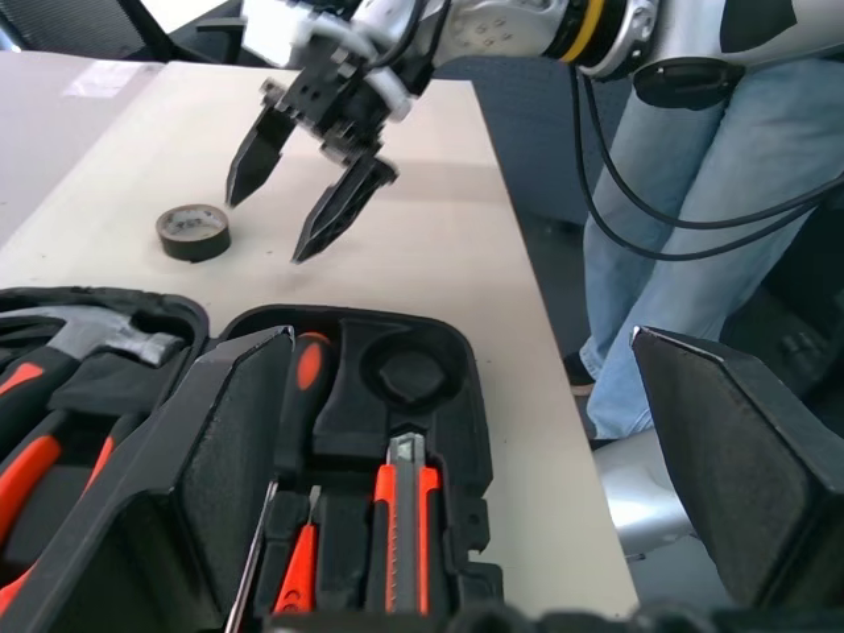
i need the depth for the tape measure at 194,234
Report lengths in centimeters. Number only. 37.7
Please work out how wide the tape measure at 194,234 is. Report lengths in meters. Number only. 0.046
